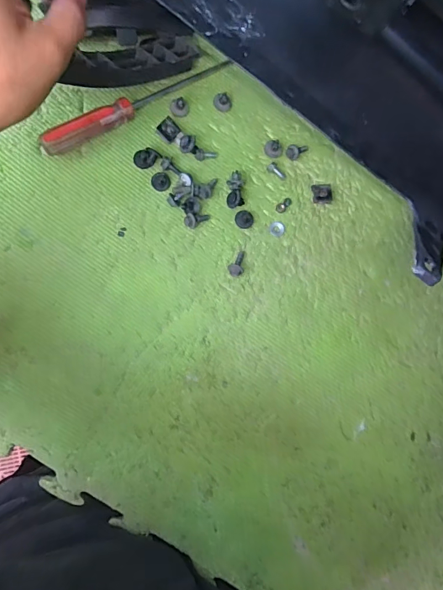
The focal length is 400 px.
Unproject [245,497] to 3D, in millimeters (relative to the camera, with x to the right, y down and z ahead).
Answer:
(24, 204, 395)

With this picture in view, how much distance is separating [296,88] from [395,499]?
0.432 m

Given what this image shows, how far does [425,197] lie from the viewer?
437mm

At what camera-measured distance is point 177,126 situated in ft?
1.367

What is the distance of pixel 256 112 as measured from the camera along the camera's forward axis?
17.72 inches

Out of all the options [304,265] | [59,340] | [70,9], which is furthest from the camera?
[304,265]

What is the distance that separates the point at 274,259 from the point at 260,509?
10.07 inches

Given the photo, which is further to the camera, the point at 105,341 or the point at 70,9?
the point at 105,341

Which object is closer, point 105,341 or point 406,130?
point 105,341

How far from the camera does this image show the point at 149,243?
1.336 feet

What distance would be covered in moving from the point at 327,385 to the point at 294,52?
34.5 cm

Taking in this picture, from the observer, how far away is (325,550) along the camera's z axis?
397 millimetres

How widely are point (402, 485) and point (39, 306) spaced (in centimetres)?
40.7

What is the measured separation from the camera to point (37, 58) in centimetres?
24.2

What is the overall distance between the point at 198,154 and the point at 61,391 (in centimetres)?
27.6

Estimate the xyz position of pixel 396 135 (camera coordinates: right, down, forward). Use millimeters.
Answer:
(185, -168, 438)

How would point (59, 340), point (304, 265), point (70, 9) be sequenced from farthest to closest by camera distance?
point (304, 265), point (59, 340), point (70, 9)

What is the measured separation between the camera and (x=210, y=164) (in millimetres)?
429

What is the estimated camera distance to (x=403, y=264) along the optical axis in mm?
444

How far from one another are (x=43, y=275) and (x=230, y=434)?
0.795 ft

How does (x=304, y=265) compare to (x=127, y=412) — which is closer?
(x=127, y=412)

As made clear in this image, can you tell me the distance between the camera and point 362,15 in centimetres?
33.8

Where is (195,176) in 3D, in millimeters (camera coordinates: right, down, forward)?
(-28, -124, 425)
